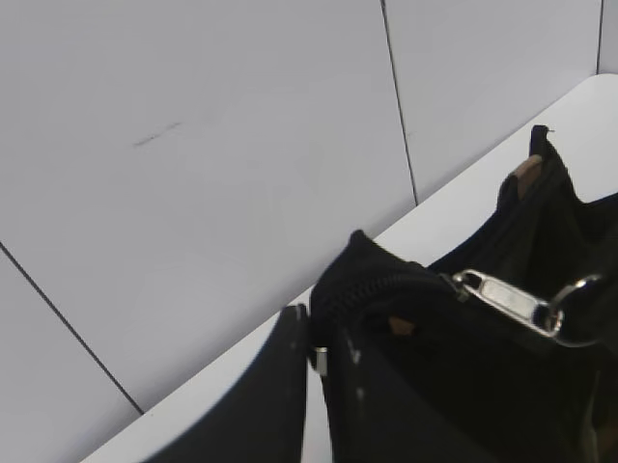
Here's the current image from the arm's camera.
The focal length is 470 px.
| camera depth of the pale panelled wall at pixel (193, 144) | 16.1 inches |
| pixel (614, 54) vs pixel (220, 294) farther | Pixel (614, 54) |
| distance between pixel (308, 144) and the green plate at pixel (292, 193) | Green plate not visible |
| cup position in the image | Not in the image |
